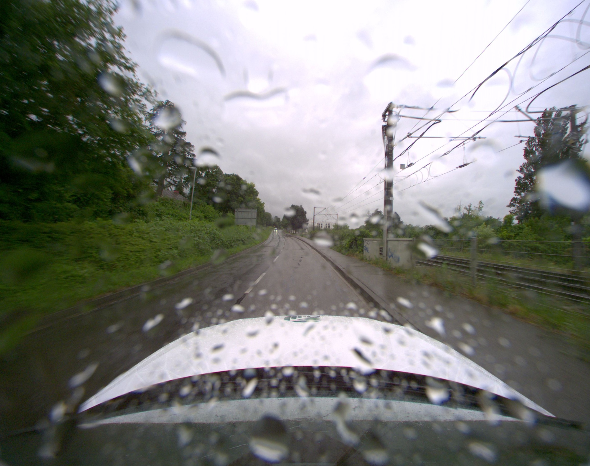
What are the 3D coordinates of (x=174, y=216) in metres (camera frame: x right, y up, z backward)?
(-13.82, 1.66, -24.50)

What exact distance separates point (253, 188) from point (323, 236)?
162 feet

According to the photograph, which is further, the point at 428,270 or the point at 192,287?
the point at 192,287

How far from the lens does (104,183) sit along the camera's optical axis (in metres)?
6.38

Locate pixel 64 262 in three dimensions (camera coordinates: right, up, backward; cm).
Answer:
(-652, -84, -614)

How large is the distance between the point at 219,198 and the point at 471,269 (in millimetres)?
45677

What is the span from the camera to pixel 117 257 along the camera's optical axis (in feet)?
23.6

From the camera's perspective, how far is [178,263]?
8.88 m

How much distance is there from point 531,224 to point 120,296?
43.9 m

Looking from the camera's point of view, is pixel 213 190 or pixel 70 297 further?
pixel 213 190

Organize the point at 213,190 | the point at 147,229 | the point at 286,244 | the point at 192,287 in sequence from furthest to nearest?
the point at 213,190, the point at 286,244, the point at 192,287, the point at 147,229

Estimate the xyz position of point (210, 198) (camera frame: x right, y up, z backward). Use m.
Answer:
(-17.28, 6.47, -42.95)

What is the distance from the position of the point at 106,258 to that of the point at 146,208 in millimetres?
12326

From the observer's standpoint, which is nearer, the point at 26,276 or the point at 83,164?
the point at 26,276

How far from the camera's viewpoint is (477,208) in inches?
1298

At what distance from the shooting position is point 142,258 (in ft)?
26.3

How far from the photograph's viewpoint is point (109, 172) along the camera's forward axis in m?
6.42

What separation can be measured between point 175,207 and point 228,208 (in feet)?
84.7

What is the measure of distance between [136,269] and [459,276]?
9.25 meters

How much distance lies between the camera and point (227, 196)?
156ft

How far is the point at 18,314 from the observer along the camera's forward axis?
12.3 feet

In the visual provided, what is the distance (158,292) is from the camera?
7.24 m

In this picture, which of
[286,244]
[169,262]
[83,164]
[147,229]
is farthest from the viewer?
[286,244]
